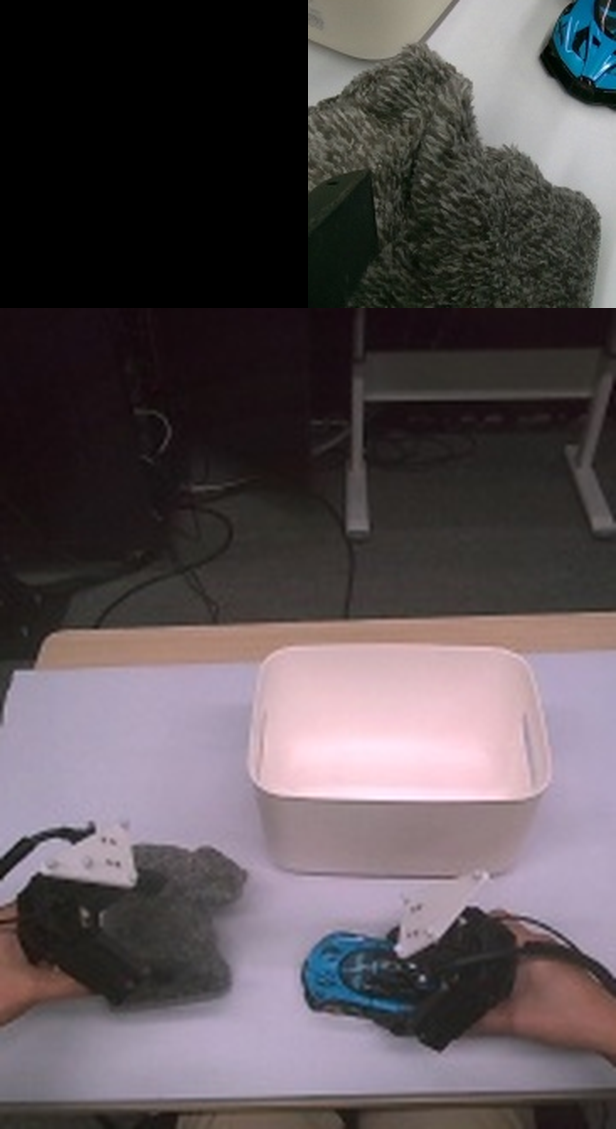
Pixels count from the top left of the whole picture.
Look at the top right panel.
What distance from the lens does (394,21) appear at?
0.191 meters

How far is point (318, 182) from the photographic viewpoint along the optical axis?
0.123 meters

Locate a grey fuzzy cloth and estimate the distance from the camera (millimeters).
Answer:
(475, 233), 108 millimeters

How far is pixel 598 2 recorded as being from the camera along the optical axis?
212 mm

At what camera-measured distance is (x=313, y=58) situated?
0.226 meters

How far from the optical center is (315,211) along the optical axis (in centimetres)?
7.1

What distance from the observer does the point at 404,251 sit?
11.3 cm

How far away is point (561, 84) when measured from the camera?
21.5 centimetres

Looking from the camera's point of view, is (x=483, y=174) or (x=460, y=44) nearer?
(x=483, y=174)

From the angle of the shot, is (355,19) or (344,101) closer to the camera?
(344,101)

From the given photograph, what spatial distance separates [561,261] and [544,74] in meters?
0.126

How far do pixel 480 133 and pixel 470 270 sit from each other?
0.345 ft

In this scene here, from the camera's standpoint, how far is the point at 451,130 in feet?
0.363

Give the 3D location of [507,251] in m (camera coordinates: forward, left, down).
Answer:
(0.112, -0.014, 0.030)

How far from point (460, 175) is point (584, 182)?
10.3 cm

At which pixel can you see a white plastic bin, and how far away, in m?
[347, 2], 0.172 m

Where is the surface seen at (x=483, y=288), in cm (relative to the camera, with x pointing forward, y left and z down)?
(10.8, -0.7, 4.0)

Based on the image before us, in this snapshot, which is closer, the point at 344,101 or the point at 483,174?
the point at 483,174

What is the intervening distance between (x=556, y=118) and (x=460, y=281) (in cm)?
12.7
